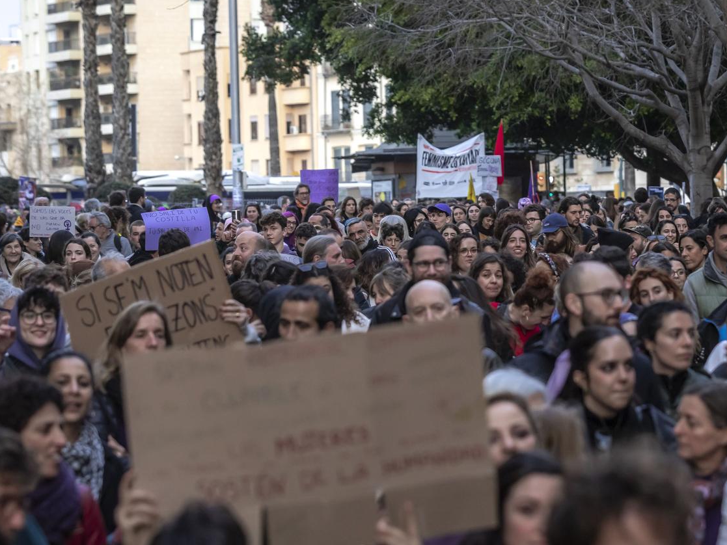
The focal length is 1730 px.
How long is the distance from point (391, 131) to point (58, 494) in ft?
118

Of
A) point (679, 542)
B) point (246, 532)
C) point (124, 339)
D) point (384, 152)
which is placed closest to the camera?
point (679, 542)

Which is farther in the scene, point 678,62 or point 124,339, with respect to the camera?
point 678,62

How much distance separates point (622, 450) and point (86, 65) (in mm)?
36283

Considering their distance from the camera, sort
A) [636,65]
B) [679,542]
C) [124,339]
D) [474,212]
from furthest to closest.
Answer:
[636,65] > [474,212] > [124,339] > [679,542]

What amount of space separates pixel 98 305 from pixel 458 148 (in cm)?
1660

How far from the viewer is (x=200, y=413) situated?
397 cm

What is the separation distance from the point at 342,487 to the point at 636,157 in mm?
37012

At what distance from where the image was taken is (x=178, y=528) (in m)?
3.55

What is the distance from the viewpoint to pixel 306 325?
737 centimetres

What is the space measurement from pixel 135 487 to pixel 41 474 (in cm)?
102

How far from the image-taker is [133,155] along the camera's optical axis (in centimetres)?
4296

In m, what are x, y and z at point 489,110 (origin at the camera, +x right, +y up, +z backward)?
(2.81, 3.61, -38.37)

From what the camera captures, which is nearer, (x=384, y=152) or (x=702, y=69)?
(x=702, y=69)

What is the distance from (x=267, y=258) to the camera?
1137 cm

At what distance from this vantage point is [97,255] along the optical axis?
13514 mm

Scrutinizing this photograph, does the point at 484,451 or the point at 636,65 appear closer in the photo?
the point at 484,451

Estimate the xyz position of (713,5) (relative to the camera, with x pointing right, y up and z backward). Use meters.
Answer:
(3.92, 3.00, -19.30)

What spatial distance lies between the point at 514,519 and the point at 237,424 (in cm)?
69

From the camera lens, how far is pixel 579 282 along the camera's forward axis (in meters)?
7.40

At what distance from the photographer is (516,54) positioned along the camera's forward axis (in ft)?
101

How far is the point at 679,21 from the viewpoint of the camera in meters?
25.8

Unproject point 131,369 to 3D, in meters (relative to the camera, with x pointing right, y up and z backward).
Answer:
(-0.53, -0.22, -3.95)
